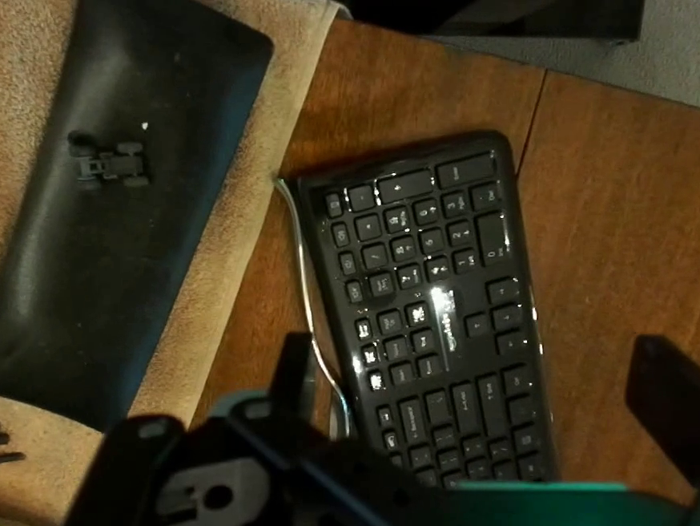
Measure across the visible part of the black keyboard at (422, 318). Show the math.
Real size: about 13.7 cm
Edge pixels: (332, 332), (531, 303)
Size in the image = sqrt((531 - 332)^2 + (332 - 303)^2) = 201 px
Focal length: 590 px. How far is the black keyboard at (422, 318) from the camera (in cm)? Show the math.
Depth = focal length * real size / size in the image = 590 * 13.7 / 201 = 40.2 cm
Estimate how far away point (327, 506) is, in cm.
8.8
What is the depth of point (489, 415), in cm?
41.1
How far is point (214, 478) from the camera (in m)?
0.11
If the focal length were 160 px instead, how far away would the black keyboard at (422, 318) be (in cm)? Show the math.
Depth = focal length * real size / size in the image = 160 * 13.7 / 201 = 10.9 cm
